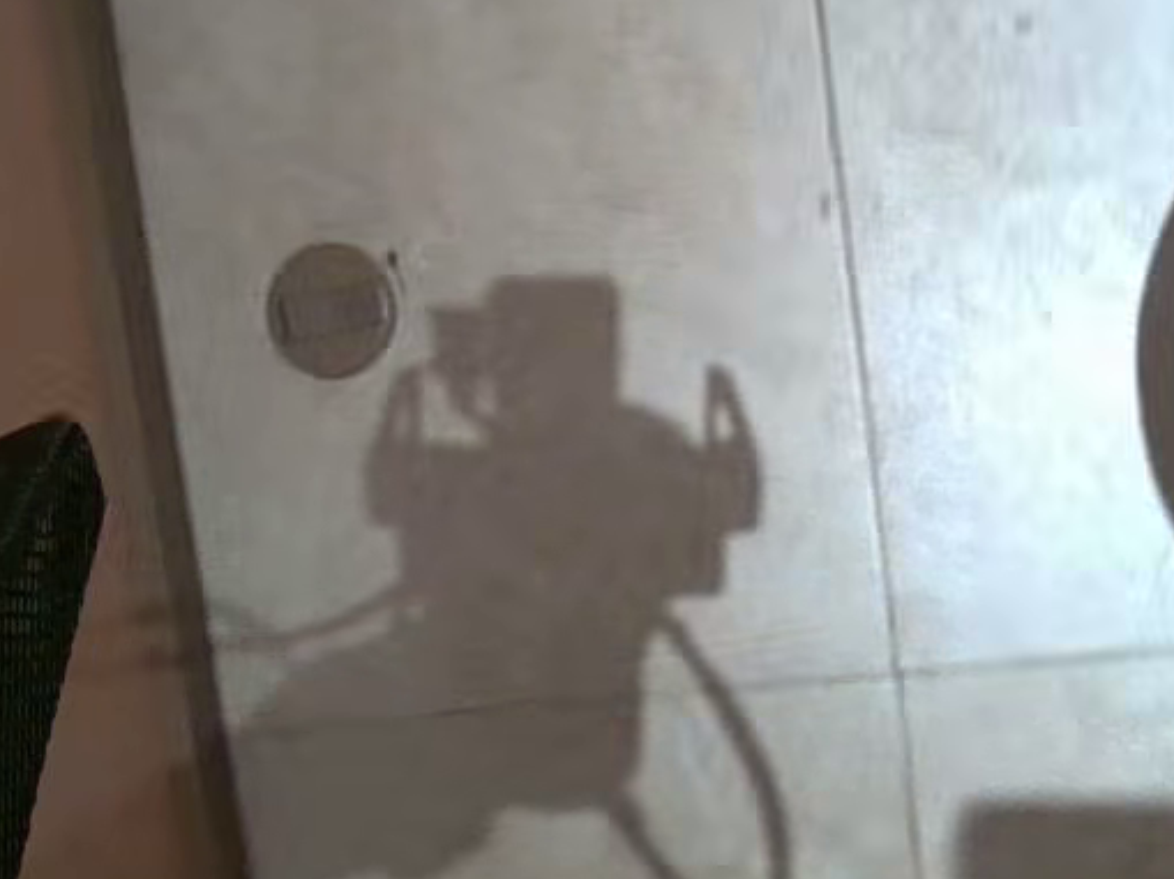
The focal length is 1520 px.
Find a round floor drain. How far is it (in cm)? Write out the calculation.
Position in the image: (335, 310)
Edges: (333, 243), (333, 379)
Apparent size = 379 − 243 = 136 px
Physical size ≈ 5.9 cm
Distance from the camera = focal length × physical size ÷ apparent size = 1520 × 5.9 ÷ 136 = 65.9 cm
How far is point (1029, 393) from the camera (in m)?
0.607
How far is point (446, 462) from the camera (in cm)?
65.8
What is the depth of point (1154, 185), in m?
0.590
